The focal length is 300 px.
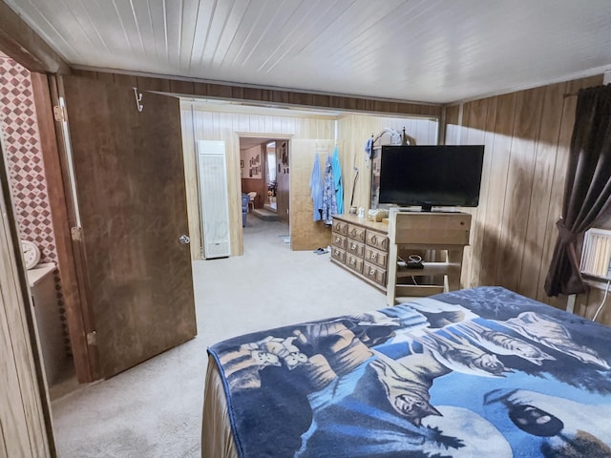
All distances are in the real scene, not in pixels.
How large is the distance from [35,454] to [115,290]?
118cm

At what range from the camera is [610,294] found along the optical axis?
2285 mm

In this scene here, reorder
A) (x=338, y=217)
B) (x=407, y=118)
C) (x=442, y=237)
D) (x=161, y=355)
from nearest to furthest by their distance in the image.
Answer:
(x=161, y=355) → (x=442, y=237) → (x=407, y=118) → (x=338, y=217)

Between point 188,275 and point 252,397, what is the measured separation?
5.77 ft

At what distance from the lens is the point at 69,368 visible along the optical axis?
2293 millimetres

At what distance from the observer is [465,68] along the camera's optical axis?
92.4 inches

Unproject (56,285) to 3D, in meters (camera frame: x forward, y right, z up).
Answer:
(2.20, -1.80, -0.41)

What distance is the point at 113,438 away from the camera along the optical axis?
5.48 feet

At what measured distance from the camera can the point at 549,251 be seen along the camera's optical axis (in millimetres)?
2645

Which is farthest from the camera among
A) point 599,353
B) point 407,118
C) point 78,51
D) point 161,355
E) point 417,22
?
point 407,118

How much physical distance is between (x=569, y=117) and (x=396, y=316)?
230 centimetres

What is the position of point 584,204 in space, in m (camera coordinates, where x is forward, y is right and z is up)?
(2.31, 2.12, 0.19)

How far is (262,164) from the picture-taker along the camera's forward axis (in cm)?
1077

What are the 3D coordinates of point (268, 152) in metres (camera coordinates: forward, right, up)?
(10.45, -1.26, 2.64)

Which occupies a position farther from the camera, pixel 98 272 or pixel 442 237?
pixel 442 237

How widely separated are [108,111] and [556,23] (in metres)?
2.67

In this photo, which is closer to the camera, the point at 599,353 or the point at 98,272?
the point at 599,353

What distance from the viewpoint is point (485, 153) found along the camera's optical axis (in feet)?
10.5

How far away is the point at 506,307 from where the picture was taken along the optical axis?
5.71 ft

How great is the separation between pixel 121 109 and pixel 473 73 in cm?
269

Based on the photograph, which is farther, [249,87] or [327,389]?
[249,87]

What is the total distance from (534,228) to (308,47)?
250 cm

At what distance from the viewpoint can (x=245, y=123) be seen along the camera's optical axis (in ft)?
16.9
